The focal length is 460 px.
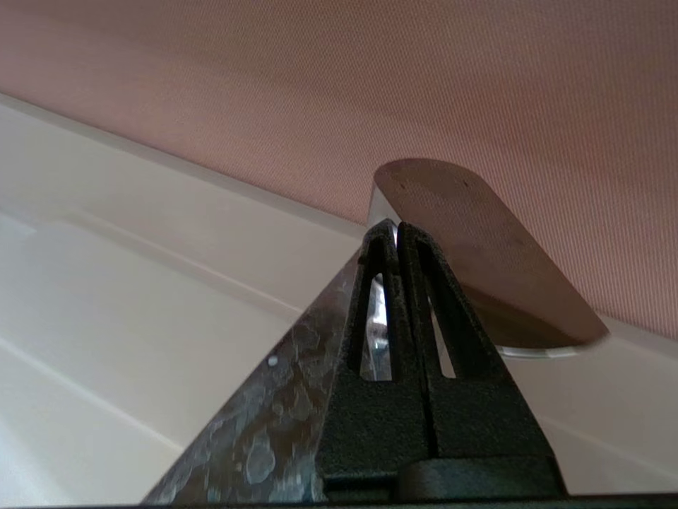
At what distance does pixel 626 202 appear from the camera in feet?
0.598

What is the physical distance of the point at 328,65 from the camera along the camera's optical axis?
222mm

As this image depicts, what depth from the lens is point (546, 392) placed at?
232 mm

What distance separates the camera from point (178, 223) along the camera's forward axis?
33.6 cm

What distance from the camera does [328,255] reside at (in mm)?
276

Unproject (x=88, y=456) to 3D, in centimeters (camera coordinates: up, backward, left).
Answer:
(-12.5, -28.5, 15.5)

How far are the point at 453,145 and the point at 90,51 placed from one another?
0.833 ft

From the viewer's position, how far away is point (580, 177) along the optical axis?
187 millimetres

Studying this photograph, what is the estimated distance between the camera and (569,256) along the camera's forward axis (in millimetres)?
208

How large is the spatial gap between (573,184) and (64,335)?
12.42 inches

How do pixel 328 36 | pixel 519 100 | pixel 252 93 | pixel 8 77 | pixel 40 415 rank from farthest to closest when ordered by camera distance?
pixel 8 77
pixel 40 415
pixel 252 93
pixel 328 36
pixel 519 100

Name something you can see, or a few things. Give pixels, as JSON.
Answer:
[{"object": "chrome faucet", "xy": [251, 425]}, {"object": "lever", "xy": [484, 262]}]

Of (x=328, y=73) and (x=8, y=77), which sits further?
(x=8, y=77)

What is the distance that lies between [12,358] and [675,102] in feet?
1.245

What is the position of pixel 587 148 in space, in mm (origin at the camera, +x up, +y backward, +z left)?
(44, -180, -103)

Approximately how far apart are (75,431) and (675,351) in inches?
13.18

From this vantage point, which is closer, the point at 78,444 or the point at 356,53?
the point at 356,53

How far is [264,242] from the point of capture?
29.8cm
